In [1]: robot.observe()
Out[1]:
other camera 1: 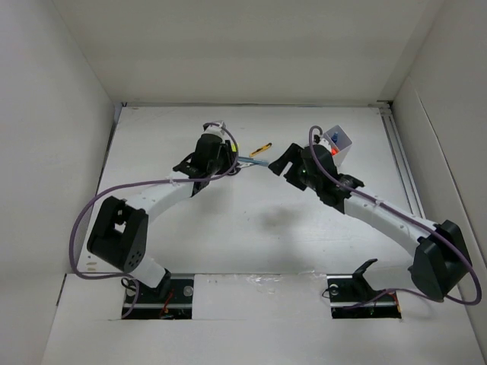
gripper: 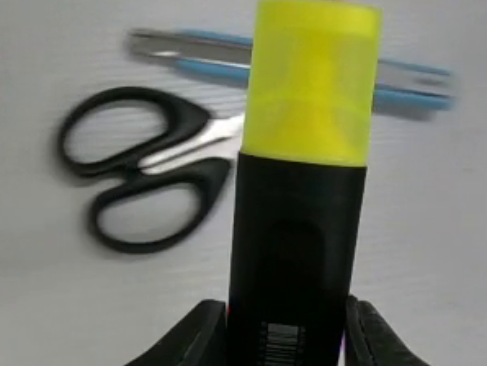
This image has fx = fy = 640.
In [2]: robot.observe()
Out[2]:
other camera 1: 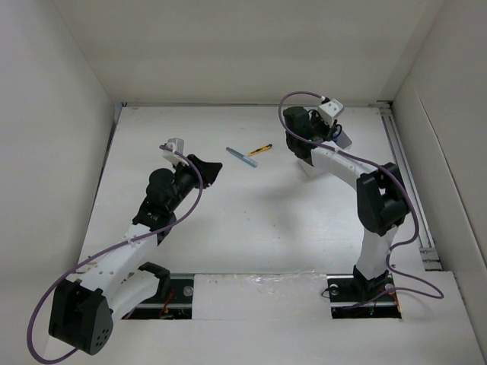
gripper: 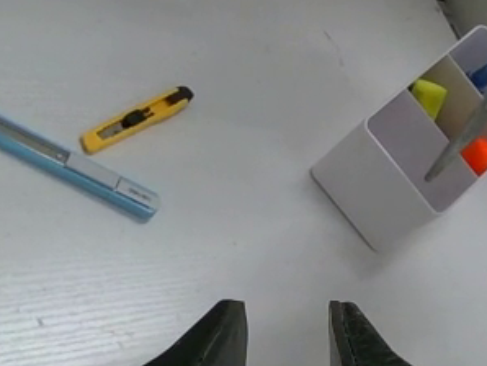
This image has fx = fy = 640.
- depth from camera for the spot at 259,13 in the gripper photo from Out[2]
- roughly 605 millimeters
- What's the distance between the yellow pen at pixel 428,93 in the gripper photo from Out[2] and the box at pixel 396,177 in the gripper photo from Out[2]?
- roughly 76 millimeters
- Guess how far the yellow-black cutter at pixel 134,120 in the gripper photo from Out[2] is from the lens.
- roughly 442 millimeters
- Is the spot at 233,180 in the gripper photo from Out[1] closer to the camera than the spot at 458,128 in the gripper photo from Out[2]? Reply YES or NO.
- YES
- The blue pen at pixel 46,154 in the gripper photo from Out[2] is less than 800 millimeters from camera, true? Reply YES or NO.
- YES
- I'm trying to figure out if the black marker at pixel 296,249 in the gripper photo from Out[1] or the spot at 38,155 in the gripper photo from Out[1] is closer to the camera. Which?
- the black marker at pixel 296,249 in the gripper photo from Out[1]
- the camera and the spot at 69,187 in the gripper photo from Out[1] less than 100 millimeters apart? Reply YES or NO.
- NO
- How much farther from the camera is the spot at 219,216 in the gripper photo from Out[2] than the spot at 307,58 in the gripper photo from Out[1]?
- 321 millimeters
